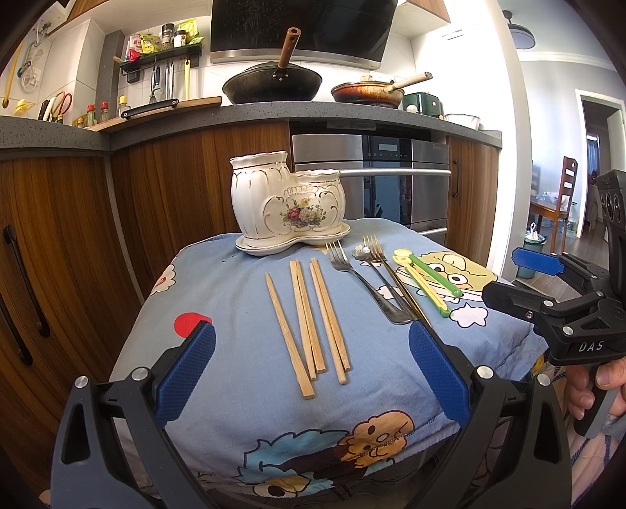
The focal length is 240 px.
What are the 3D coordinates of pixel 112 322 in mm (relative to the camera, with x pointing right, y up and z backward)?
(-415, -137, -366)

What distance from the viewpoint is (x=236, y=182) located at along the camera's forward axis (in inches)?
12.33

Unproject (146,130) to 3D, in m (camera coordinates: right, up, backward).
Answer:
(-0.370, 0.285, -0.395)

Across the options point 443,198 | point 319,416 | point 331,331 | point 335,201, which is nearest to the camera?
point 319,416

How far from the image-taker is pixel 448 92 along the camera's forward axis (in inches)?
37.81

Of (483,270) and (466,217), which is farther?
(466,217)

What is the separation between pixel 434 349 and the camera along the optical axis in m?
0.084

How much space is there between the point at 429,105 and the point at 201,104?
1.179 m

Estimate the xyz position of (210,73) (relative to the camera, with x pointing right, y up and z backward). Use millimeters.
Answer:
(-466, 861, -814)

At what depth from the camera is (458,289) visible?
0.229m

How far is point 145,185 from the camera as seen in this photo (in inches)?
18.14

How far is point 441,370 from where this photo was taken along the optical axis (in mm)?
76

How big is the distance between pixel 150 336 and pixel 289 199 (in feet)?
0.806

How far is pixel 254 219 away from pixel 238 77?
601mm

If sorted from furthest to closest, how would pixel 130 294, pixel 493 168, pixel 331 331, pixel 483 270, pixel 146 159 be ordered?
pixel 493 168 → pixel 130 294 → pixel 146 159 → pixel 483 270 → pixel 331 331

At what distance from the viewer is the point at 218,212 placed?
21.69 inches

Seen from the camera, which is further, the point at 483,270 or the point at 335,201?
the point at 335,201

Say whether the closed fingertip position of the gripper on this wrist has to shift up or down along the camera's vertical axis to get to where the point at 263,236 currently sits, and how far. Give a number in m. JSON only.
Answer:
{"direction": "up", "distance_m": 0.064}

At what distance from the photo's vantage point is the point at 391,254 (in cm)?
33.7

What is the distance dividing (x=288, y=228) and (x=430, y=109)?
3.997ft

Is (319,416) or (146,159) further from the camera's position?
(146,159)

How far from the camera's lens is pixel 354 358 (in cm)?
16.2

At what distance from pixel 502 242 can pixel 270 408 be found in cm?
130.3

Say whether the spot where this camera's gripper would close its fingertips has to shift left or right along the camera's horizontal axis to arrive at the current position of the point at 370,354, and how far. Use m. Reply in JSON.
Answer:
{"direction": "right", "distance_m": 0.045}

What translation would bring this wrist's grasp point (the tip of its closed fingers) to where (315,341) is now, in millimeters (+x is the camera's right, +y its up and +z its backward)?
(5, -31, -51)

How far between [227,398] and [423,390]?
131 mm

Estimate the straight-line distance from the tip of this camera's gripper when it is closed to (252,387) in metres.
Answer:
0.068
